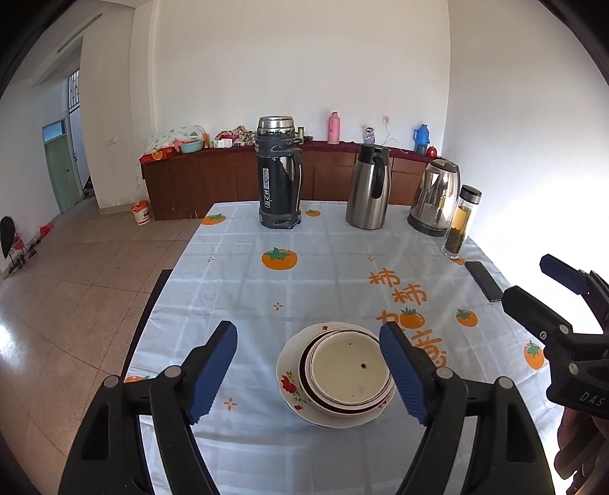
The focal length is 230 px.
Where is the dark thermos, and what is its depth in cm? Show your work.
Position in the image: (278, 173)
Edge pixels: (257, 173), (301, 171)
Size in pixels = sqrt((301 - 257)^2 + (173 - 171)^2) = 44 px
Physical size ≈ 12.3 cm
Depth = focal length * physical size / size in pixels = 230 * 12.3 / 44 = 64.3 cm
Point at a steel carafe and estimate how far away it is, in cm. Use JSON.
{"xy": [369, 189], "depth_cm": 63.9}
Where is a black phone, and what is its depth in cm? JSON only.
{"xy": [483, 280], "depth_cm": 52.2}
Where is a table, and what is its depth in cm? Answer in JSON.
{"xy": [267, 297], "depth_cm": 48.2}
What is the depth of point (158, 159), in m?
2.014
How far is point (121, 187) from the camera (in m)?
2.603
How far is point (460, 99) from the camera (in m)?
1.707
